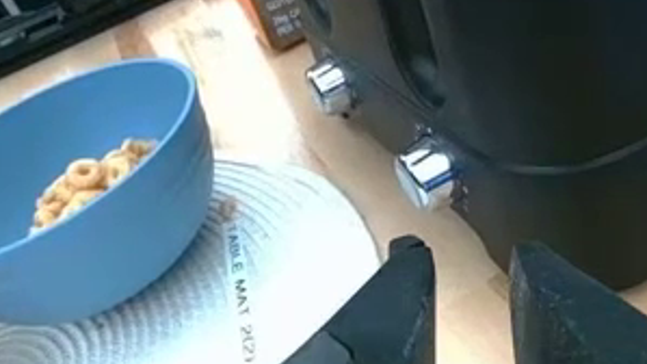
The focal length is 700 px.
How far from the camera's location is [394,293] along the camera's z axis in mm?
85

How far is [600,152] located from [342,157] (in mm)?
190

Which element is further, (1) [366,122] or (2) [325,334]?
(1) [366,122]

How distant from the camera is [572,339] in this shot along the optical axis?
0.238ft

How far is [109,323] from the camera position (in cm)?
34.2

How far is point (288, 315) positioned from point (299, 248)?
42mm

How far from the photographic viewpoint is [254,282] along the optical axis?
32.7 centimetres

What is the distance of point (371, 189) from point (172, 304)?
0.109 metres

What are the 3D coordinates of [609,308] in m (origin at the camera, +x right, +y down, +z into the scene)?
(0.033, 0.015, 0.078)

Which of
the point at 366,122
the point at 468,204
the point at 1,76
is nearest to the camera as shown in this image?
the point at 468,204

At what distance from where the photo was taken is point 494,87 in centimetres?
21.5

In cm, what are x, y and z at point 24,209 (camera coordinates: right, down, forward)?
(-15.9, 1.4, 39.7)

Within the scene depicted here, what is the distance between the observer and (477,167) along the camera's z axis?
24.7cm

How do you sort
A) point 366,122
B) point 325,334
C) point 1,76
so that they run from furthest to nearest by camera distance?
1. point 1,76
2. point 366,122
3. point 325,334

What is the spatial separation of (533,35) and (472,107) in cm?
4.0

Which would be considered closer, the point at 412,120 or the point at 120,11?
the point at 412,120

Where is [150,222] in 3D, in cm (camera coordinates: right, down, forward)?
(-7.3, 1.7, 31.0)

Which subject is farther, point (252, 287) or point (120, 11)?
point (120, 11)

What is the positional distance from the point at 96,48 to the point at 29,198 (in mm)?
332

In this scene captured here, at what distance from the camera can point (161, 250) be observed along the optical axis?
322 mm

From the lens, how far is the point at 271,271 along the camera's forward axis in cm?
32.8

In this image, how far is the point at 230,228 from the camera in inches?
14.52

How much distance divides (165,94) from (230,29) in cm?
25.2
